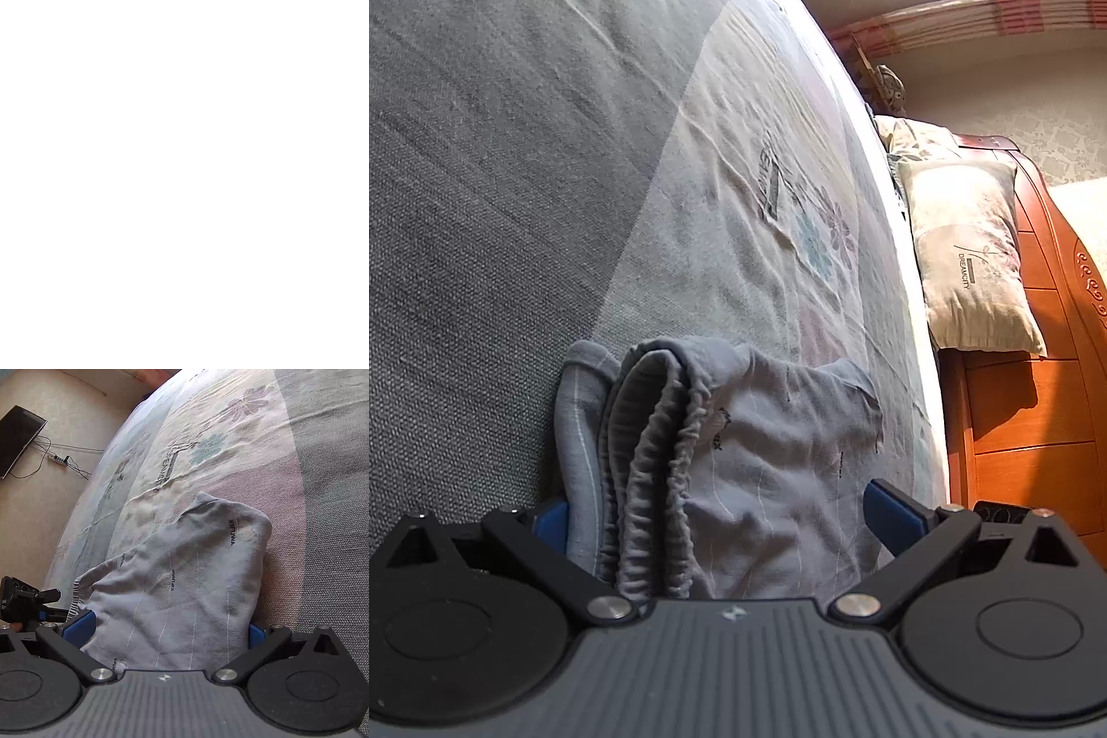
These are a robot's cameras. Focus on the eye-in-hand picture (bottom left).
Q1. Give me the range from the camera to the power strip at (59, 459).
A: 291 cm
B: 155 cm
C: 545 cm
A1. B

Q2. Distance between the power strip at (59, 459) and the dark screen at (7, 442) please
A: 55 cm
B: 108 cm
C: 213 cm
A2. A

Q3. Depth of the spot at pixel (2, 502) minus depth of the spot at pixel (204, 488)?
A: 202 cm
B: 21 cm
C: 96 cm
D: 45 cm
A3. C

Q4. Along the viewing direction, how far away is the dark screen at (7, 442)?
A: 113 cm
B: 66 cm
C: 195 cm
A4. A

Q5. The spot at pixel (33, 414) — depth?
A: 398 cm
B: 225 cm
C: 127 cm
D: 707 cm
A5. C

